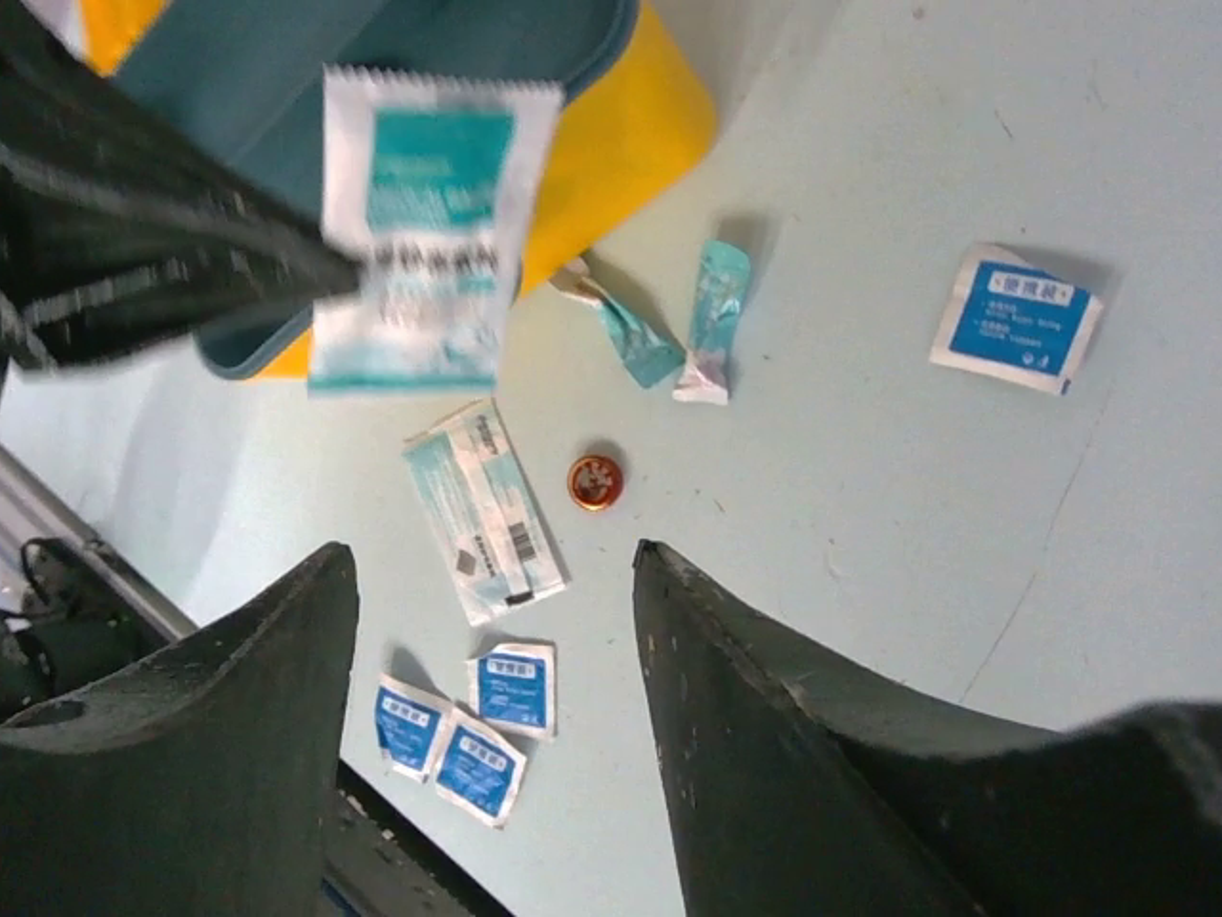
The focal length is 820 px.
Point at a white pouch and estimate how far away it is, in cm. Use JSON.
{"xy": [438, 142], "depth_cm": 20.1}
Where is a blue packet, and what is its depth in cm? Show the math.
Pixel: (724, 262)
Edges: (699, 402), (727, 246)
Size in the image = sqrt((727 - 699)**2 + (402 - 246)**2) = 158 px
Real size ~ 6.7 cm
Distance = focal length * real size / size in the image = 820 * 6.7 / 158 = 34.8 cm
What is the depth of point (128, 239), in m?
0.19
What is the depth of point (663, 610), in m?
0.12
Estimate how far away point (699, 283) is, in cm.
35.9
